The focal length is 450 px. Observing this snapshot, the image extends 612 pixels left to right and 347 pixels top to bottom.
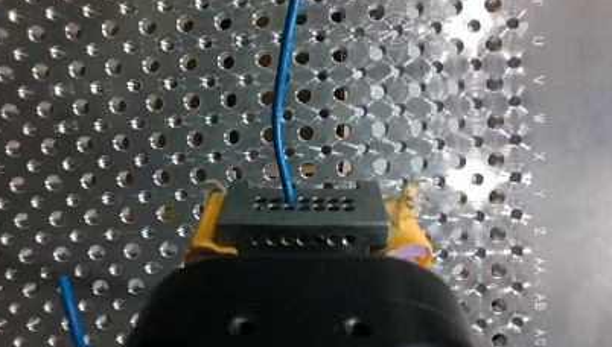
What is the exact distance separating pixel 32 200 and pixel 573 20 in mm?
305

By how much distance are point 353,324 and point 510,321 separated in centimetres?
21.5

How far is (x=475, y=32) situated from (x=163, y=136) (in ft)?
0.577

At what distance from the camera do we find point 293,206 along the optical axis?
0.380 feet

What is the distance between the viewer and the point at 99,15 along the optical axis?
0.798ft

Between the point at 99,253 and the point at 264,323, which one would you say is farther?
the point at 99,253

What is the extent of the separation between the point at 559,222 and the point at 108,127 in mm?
249

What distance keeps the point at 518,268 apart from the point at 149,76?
22.5 cm

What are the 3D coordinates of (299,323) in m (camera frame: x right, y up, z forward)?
(-0.001, -0.024, 0.072)

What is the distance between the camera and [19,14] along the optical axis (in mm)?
244

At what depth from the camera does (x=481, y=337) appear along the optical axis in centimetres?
25.3

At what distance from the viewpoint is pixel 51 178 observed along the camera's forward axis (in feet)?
0.823

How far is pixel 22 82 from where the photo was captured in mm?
247

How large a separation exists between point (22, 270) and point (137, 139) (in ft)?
0.329

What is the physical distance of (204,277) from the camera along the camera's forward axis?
81 millimetres

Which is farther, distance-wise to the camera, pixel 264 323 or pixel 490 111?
pixel 490 111

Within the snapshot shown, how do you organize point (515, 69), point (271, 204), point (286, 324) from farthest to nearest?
1. point (515, 69)
2. point (271, 204)
3. point (286, 324)

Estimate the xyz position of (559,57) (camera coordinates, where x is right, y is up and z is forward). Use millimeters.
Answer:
(132, 61, 241)

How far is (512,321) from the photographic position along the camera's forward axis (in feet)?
0.826

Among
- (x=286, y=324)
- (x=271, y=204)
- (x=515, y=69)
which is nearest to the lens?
(x=286, y=324)

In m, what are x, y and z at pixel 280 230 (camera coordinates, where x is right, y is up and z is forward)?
(-0.006, -0.014, 0.110)

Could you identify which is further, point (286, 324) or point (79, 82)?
point (79, 82)

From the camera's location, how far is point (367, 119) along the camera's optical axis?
0.245 meters
